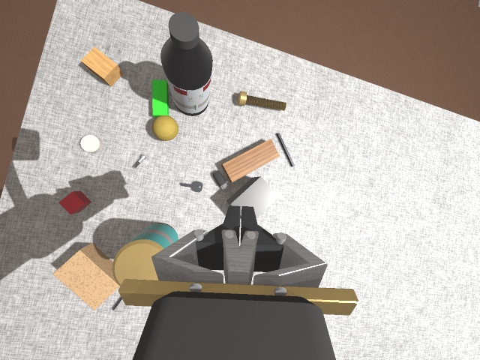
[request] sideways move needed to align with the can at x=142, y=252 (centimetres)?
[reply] 12.2 cm left
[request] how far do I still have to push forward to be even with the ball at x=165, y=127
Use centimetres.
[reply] About 23.1 cm
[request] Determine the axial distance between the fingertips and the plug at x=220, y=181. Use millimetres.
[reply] About 224 mm
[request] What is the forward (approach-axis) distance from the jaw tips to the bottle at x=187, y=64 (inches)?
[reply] About 7.0 in
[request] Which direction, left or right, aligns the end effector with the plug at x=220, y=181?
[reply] Left
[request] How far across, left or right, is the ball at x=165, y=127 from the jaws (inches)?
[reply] 5.0 in left
